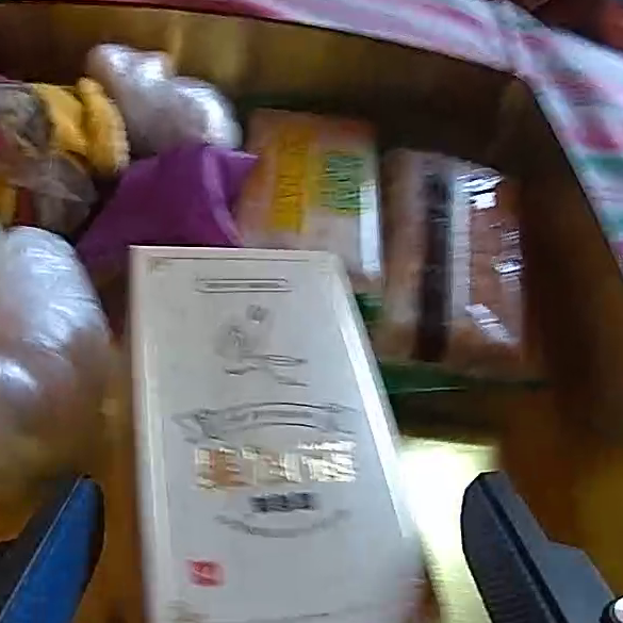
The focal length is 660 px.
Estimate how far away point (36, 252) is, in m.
0.161
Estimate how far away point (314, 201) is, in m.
0.219
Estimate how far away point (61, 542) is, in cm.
9.4
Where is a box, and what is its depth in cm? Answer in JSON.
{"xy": [285, 581], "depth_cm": 9.9}
